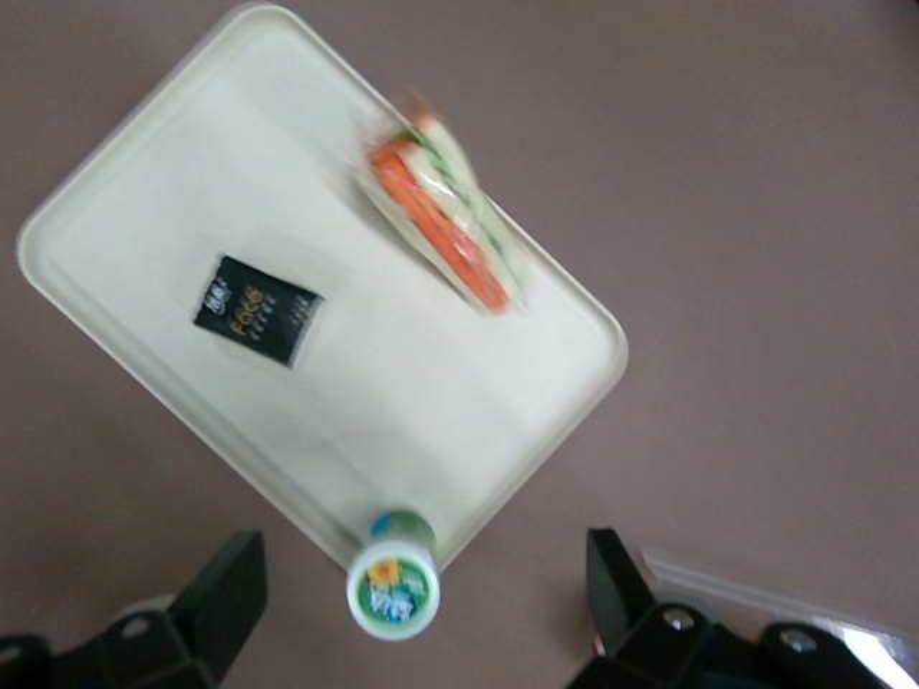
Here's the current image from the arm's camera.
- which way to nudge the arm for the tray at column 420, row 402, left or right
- The answer is left.
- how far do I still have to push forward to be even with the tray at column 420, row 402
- Roughly 25.0 cm.
